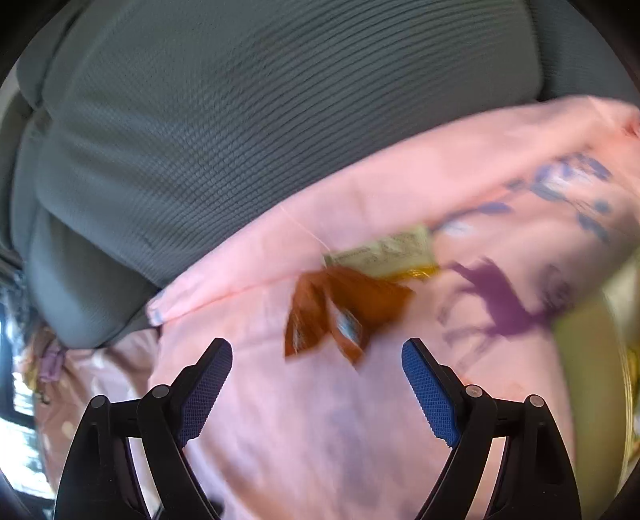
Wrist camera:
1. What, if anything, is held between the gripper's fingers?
Nothing appears to be held.
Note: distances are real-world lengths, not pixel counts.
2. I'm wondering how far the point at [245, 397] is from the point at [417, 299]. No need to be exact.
I get 18 cm.
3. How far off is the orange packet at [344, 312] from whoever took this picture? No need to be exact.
That's 15 cm.
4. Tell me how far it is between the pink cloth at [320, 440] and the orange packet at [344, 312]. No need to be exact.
Looks like 11 cm.
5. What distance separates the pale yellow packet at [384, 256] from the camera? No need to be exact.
19 cm, roughly.
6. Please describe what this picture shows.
The picture shows two open gripper fingers above a printed pink cloth bearing a brown-orange wrapper and a pale greenish-yellow packet, with a grey textured cushioned surface behind them.
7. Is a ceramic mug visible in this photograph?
No, there is no ceramic mug in view.
